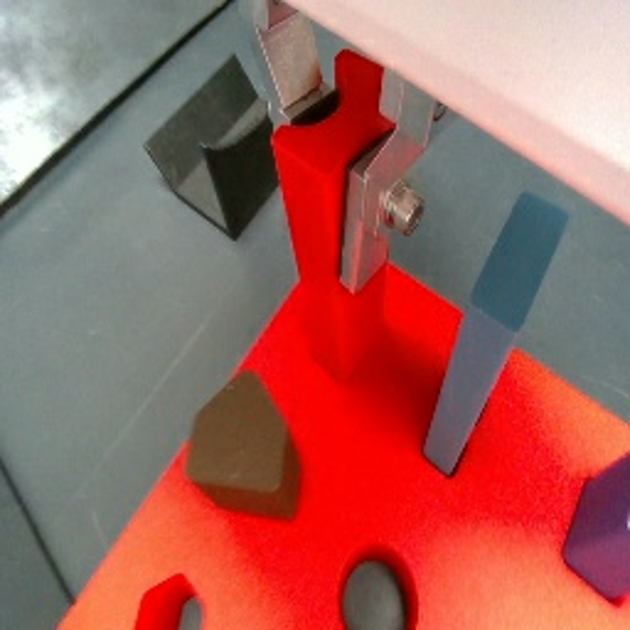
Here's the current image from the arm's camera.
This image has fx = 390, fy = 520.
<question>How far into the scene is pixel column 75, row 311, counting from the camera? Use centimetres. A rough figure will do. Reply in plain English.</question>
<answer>Relative to the camera, pixel column 75, row 311 sits at a depth of 32 cm.</answer>
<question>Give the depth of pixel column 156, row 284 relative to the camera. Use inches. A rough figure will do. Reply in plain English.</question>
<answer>Relative to the camera, pixel column 156, row 284 sits at a depth of 13 in.</answer>
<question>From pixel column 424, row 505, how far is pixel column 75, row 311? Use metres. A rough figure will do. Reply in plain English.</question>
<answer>The Euclidean distance from pixel column 424, row 505 to pixel column 75, row 311 measures 0.30 m.</answer>
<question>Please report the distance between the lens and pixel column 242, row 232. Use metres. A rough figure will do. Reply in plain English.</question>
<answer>The z-distance from the camera to pixel column 242, row 232 is 0.34 m.</answer>
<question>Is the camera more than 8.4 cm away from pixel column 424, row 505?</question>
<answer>yes</answer>
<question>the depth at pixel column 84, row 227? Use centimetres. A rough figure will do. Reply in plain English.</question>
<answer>The depth of pixel column 84, row 227 is 36 cm.</answer>
